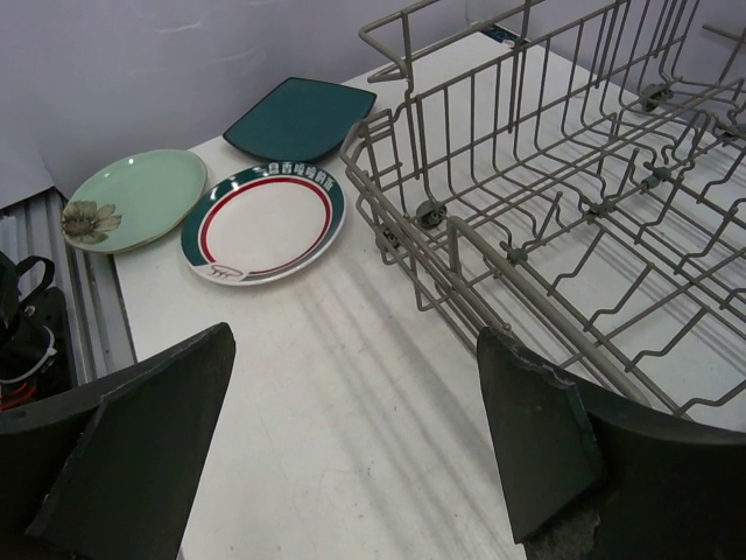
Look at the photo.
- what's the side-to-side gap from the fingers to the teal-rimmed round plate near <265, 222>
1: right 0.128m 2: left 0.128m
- 2
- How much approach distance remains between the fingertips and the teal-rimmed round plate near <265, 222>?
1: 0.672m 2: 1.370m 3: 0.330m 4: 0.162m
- 3
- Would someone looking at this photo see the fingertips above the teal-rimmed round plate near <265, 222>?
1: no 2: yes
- 1
